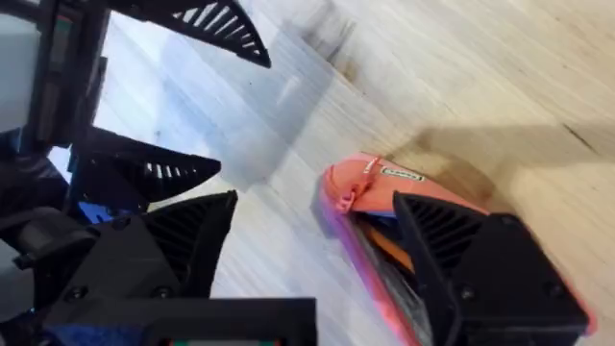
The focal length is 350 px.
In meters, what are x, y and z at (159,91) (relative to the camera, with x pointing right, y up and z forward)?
(-0.186, 0.093, 0.428)

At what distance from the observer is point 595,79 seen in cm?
28.3

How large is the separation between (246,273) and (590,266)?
329 mm

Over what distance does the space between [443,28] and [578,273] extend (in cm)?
24.1

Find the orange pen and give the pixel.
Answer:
[390,244]

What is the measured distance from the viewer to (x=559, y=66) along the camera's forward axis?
29.0 cm

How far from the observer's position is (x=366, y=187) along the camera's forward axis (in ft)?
0.884

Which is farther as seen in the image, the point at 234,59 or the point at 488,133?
the point at 234,59

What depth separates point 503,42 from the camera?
11.92 inches

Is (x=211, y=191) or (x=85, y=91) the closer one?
(x=85, y=91)

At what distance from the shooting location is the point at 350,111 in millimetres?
351

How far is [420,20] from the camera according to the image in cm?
32.4

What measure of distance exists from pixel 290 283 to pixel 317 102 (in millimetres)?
198

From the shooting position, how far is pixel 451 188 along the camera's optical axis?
32.4 centimetres

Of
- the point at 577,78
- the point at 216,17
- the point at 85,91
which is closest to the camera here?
the point at 85,91

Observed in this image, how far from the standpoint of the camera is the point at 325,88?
14.10 inches

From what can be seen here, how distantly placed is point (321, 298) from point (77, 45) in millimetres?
310

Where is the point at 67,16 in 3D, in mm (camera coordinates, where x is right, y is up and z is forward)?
(-120, 74, 172)
